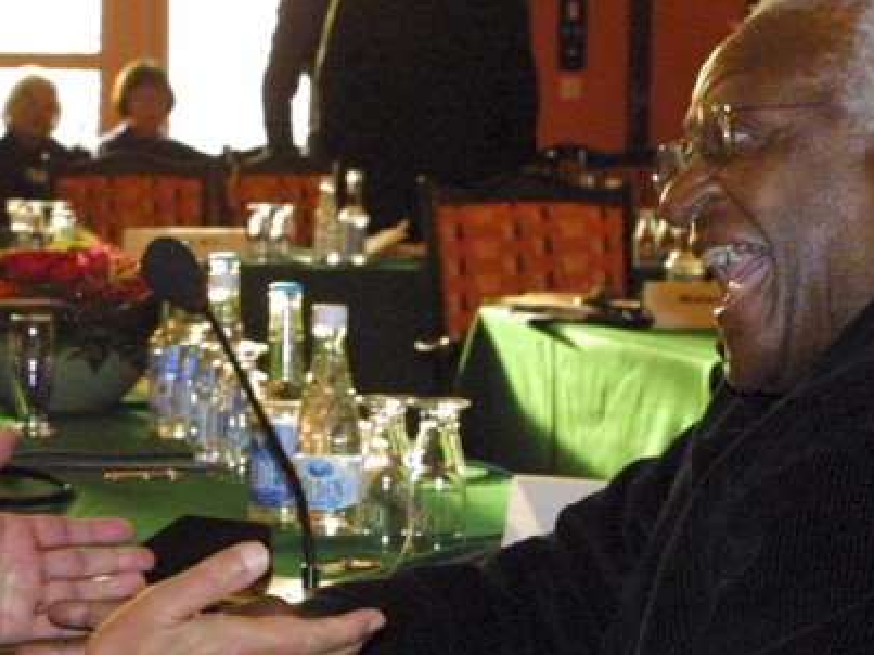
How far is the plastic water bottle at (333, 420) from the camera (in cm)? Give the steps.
Opposite edges: (326, 305), (324, 536)
Actual span across the view ≈ 25.4 cm
Span in the image = √((326 - 324)² + (536 - 305)²) = 231 px
Focal length ≈ 2400 px
Depth = focal length × actual span / span in the image = 2400 × 25.4 / 231 = 263.9 cm
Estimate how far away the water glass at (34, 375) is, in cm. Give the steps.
Opposite edges: (31, 311), (31, 438)
Actual span across the view ≈ 17.5 cm
Span in the image = 438 - 311 = 127 px
Depth = focal length × actual span / span in the image = 2400 × 17.5 / 127 = 330.7 cm
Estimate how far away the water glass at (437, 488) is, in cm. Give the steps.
Opposite edges: (437, 398), (437, 551)
Actual span across the view ≈ 15.9 cm
Span in the image = 551 - 398 = 153 px
Depth = focal length × actual span / span in the image = 2400 × 15.9 / 153 = 249.4 cm
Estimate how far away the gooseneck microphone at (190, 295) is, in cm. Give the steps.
Opposite edges: (145, 247), (318, 584)
Actual span across the view ≈ 36.1 cm
Span in the image = √((318 - 145)² + (584 - 247)²) = 379 px
Depth = focal length × actual span / span in the image = 2400 × 36.1 / 379 = 228.6 cm
